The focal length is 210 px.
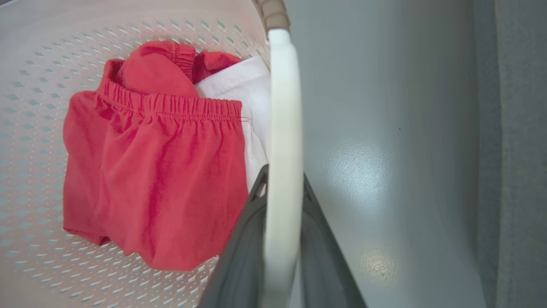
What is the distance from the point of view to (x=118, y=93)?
15.1 cm

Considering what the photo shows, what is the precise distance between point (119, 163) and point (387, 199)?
0.220 meters

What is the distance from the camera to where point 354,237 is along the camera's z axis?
0.617 ft

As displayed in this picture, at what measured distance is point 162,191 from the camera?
152mm

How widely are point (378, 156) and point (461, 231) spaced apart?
88 mm

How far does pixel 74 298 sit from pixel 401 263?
0.907ft

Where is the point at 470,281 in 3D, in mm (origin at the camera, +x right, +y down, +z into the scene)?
(161, 105, 163)

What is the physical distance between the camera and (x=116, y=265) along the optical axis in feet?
0.607

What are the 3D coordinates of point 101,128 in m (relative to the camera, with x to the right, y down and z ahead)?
(-0.145, -0.020, 0.170)

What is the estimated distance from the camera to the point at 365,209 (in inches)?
7.41

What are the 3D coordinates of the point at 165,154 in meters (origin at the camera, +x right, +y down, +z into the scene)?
(-0.080, 0.001, 0.152)

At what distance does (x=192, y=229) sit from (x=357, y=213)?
140 millimetres

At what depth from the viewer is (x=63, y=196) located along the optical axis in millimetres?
196

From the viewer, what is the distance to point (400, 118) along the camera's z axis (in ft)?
0.623

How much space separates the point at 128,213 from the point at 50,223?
11.4 centimetres

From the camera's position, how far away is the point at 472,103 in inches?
6.88

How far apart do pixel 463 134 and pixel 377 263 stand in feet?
0.437

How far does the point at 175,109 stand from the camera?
0.501ft
